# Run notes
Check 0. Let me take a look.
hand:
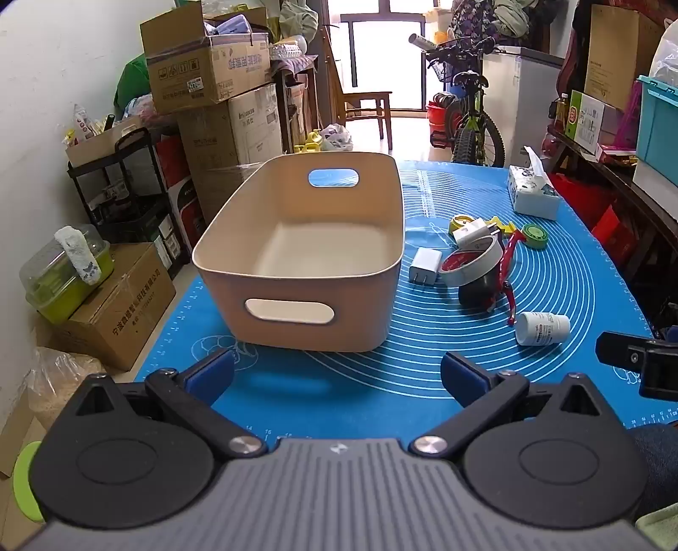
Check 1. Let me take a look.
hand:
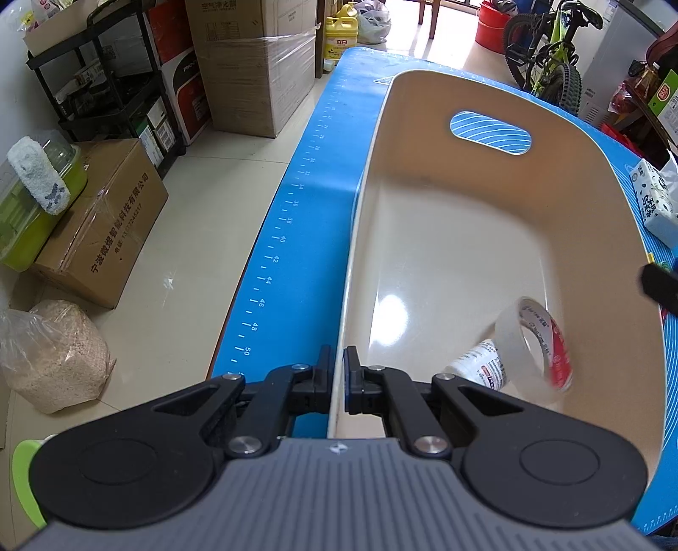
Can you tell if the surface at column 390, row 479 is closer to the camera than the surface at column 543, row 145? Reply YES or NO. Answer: YES
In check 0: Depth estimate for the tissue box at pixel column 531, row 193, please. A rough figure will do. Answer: approx. 493 mm
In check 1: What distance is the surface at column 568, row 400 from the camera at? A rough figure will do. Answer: approx. 194 mm
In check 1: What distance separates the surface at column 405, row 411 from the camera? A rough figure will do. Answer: approx. 72 mm
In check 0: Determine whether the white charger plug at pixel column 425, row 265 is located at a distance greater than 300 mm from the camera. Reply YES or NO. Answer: YES
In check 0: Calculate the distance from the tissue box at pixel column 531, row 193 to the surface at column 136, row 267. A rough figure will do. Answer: approx. 1090 mm
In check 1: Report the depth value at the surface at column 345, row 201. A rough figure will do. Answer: approx. 285 mm
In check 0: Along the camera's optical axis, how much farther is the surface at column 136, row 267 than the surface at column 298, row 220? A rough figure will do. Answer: approx. 349 mm
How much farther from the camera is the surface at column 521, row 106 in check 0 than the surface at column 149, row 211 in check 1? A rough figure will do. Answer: 475 mm
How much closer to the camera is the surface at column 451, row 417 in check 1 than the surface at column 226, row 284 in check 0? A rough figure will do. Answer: 191 mm
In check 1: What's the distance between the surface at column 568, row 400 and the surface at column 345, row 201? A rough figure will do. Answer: approx. 265 mm
